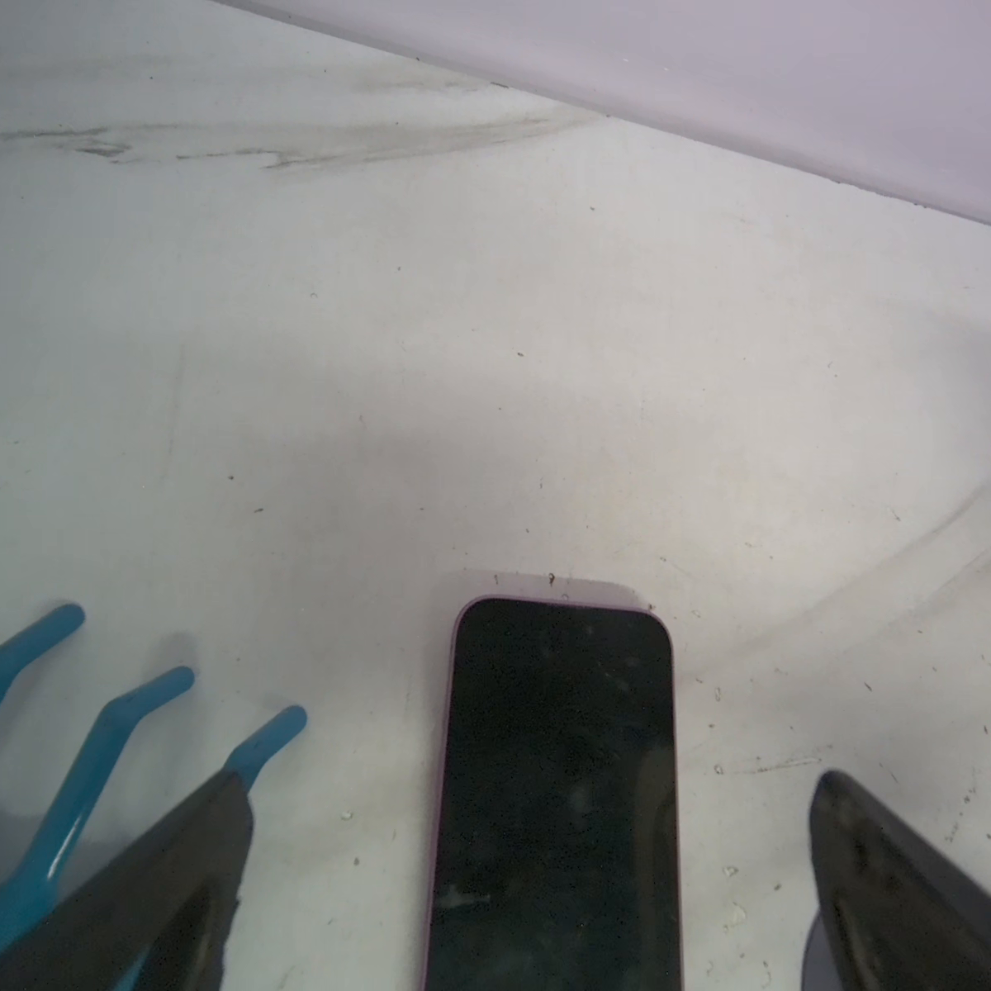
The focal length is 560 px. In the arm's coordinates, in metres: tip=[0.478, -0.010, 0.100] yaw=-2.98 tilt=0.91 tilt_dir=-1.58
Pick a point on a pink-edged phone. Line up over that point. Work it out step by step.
Pink-edged phone: at (554, 798)
Where the gripper would land: (484, 785)
Gap right in the picture ~ 0.021 m
Gap up in the picture ~ -0.003 m
Picture right, in the arm's axes = (cos(yaw), sin(yaw)) = (cos(-2.98), sin(-2.98)) = (-0.987, -0.161)
Picture up, in the arm's axes = (-sin(yaw), cos(yaw)) = (0.161, -0.987)
Move = gap right * picture right + gap up * picture up = 0.021 * (-0.987, -0.161) + (-0.003) * (0.161, -0.987) = (-0.021, 0.000) m
Goal = tip + move = (0.478, -0.010) + (-0.021, 0.000) = (0.457, -0.010) m
Length of the move = sqrt((-0.021)**2 + 0.000**2) = 0.021 m
Lined up before moving (within 0.02 m)? 0.021 >= 0.02, so no
